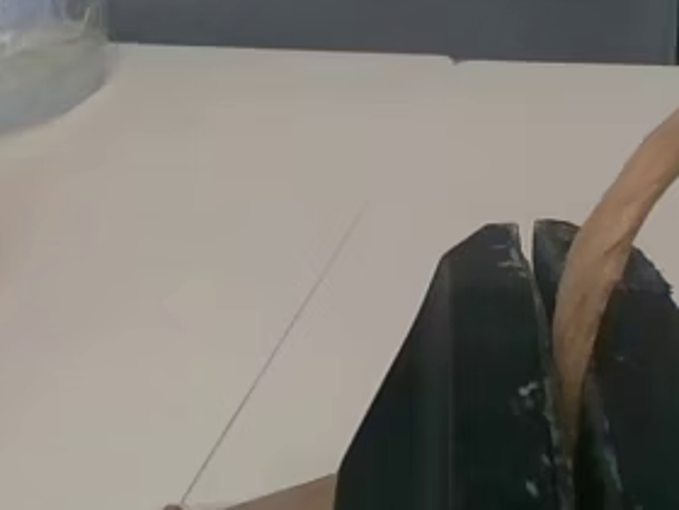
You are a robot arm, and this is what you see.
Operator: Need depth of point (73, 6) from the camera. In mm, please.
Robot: The camera is 760 millimeters from point (73, 6).
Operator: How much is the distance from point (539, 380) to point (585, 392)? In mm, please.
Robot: About 3 millimeters.
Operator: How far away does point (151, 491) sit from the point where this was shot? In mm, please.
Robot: Approximately 382 millimeters.
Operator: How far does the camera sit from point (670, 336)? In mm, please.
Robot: Depth: 70 millimeters.
